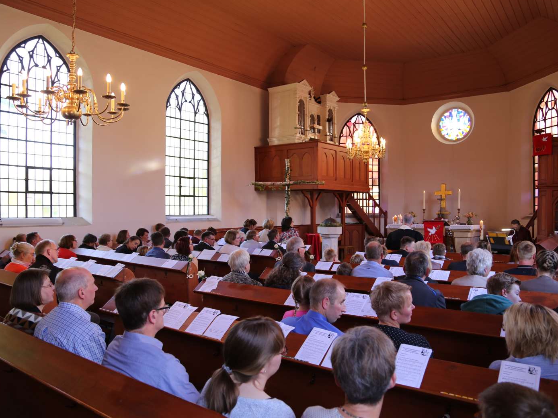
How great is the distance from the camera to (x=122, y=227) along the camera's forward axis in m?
9.99

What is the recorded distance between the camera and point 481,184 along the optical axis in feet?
46.3

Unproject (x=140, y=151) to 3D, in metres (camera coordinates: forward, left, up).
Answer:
(10.41, 3.14, 1.30)

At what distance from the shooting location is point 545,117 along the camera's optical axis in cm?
1259

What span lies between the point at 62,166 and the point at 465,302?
8447 mm

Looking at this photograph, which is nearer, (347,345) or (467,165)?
(347,345)

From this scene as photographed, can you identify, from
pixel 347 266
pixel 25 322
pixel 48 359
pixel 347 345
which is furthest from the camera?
pixel 347 266

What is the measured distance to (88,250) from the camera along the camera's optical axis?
280 inches

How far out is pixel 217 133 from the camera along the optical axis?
1223 centimetres

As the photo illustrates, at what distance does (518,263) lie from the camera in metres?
5.01

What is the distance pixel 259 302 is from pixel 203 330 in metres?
0.97

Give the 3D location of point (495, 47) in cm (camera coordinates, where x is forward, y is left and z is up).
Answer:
(1296, -619, 464)

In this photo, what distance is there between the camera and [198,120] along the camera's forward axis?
12028 mm

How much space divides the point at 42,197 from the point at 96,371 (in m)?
8.07

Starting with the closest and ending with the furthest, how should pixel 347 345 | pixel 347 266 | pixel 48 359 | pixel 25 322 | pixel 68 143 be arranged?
pixel 347 345, pixel 48 359, pixel 25 322, pixel 347 266, pixel 68 143

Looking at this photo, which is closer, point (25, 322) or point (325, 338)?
point (325, 338)

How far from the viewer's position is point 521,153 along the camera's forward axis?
13.1 m

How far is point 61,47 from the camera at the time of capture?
30.4 feet

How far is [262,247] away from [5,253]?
4.21 meters

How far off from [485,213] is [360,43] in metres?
6.40

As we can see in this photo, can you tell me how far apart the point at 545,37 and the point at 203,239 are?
396 inches

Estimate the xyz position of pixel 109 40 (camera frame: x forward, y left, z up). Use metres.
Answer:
(9.78, 3.61, 3.58)

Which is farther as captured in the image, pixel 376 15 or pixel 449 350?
pixel 376 15
